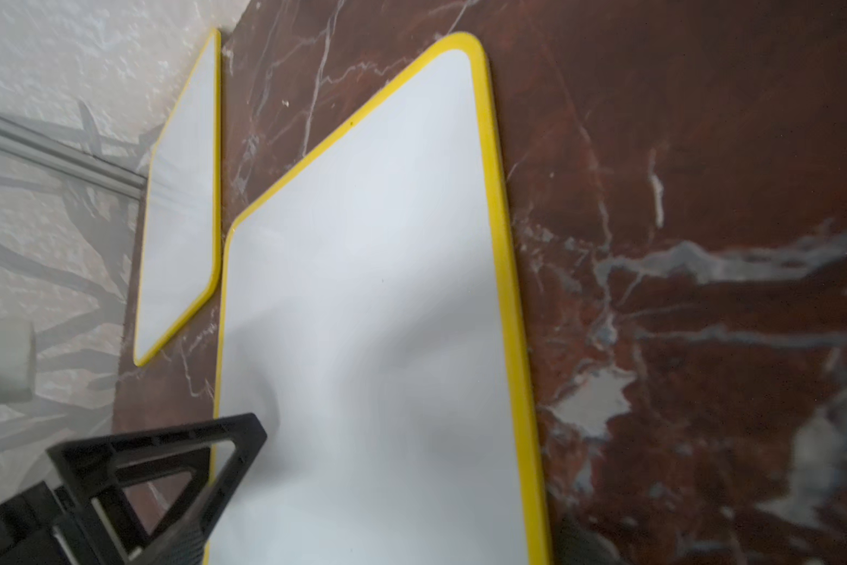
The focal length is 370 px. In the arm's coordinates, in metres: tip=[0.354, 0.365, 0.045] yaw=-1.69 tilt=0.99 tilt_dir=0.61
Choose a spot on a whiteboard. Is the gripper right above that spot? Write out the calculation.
Whiteboard: pixel (379, 545)
Going straight down, the gripper lands at: (453, 514)
Offset right in the image: about -0.033 m
Offset up in the image: about -0.015 m
Image right, in the arm's axes = (cos(yaw), sin(yaw)) = (cos(-1.69), sin(-1.69)) = (-0.119, -0.993)
Image up, in the arm's axes = (-sin(yaw), cos(yaw)) = (0.993, -0.119)
Move = offset right * image right + offset up * image up = -0.033 * (-0.119, -0.993) + (-0.015) * (0.993, -0.119) = (-0.011, 0.035) m
Goal = tip + move = (0.354, 0.365) + (-0.011, 0.035) = (0.343, 0.400) m
Distance to move = sqrt((-0.011)^2 + 0.035^2) = 0.037 m
Lined up (within 0.02 m)? 0.037 >= 0.02, so no
